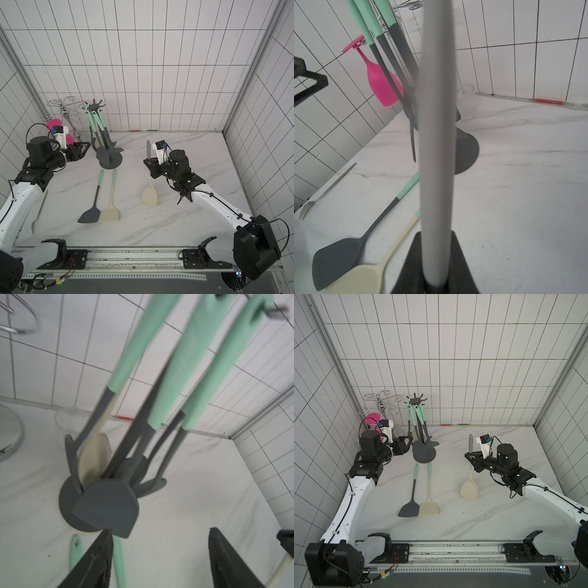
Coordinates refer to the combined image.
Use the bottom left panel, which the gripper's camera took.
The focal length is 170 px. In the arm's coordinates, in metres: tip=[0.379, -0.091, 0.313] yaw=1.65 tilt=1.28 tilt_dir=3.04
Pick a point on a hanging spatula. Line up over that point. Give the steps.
Hanging spatula: pixel (109, 510)
Spot straight below the gripper: (70, 584)
Offset right in the image: about 0.009 m
Offset up in the image: about 0.071 m
Image right, in the arm's axes = (cos(yaw), sin(yaw)) = (cos(1.65), sin(1.65)) = (-0.079, 0.997)
Image up, in the arm's axes = (-sin(yaw), cos(yaw)) = (-0.997, -0.079)
Move = offset right * image right + offset up * image up = 0.009 * (-0.079, 0.997) + 0.071 * (-0.997, -0.079) = (-0.071, 0.003) m
Goal = tip + move = (0.379, -0.091) + (-0.071, 0.003) = (0.308, -0.088) m
Length of the move = sqrt((-0.071)^2 + 0.003^2) = 0.071 m
Lined up already (within 0.02 m)? 0.071 >= 0.02, so no
